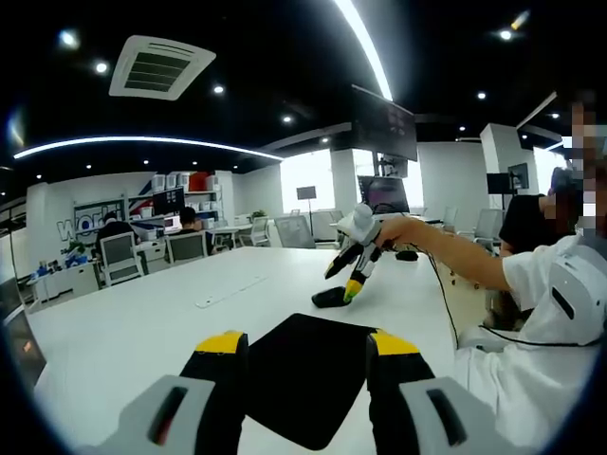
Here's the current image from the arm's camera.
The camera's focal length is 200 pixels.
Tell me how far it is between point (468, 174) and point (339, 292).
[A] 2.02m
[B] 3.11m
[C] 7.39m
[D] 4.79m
[D]
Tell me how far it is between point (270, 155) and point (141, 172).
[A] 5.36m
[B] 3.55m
[B]
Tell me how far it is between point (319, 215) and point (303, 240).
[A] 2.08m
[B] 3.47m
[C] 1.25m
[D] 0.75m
[B]
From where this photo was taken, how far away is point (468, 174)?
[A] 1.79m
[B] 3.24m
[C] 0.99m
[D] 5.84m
[B]
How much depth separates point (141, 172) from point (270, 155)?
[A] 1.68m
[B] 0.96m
[A]
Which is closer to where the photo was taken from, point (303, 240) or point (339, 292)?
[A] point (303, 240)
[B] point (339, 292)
[B]
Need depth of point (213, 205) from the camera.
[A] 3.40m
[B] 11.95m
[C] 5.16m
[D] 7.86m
[C]
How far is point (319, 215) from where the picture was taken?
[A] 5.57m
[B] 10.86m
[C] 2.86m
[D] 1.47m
[A]
